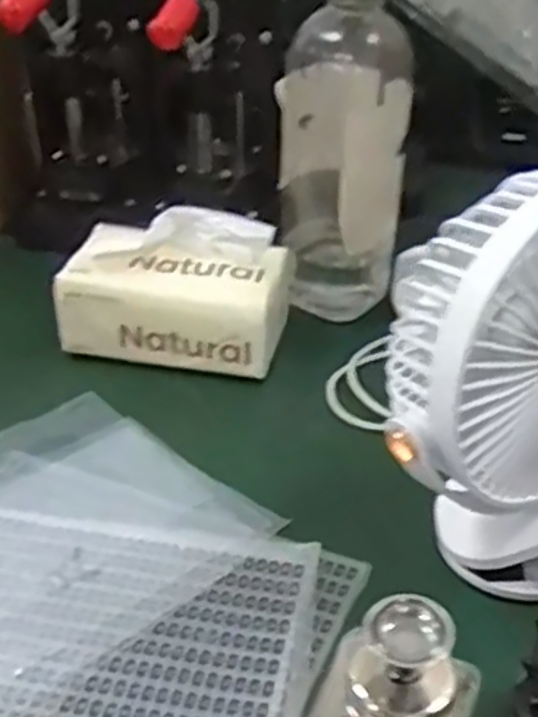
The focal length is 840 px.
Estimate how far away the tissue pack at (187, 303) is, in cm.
56.6
